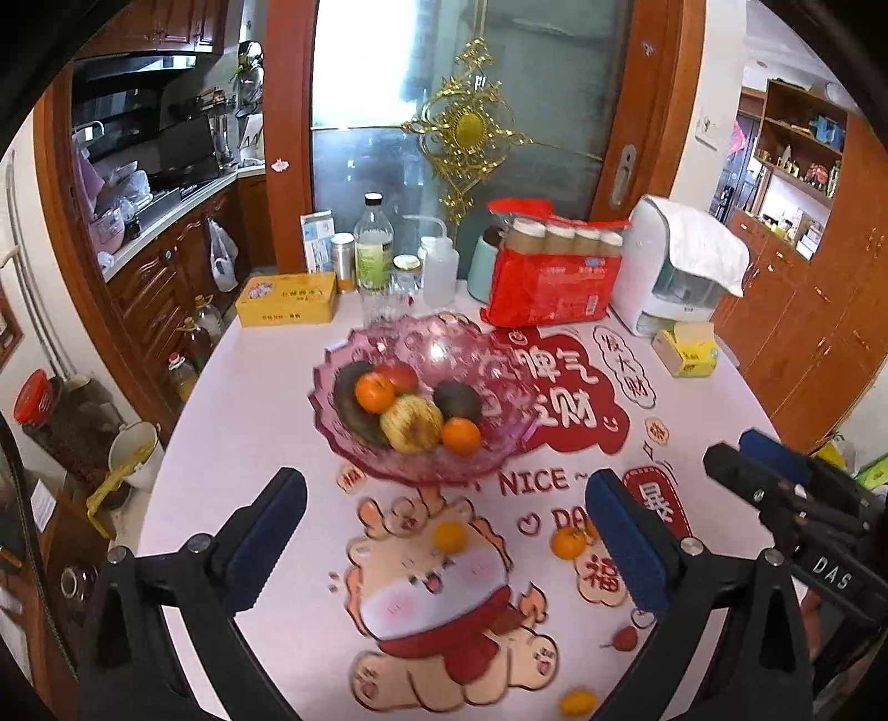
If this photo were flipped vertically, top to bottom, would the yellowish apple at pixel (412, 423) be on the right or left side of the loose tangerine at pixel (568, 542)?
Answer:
Left.
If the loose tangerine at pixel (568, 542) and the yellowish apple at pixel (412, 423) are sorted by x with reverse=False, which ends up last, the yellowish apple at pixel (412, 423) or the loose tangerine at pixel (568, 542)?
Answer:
The loose tangerine.
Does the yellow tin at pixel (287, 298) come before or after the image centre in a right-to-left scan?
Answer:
After.
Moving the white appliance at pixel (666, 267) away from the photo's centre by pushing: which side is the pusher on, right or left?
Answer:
Left.
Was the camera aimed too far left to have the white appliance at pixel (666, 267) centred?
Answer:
Yes.
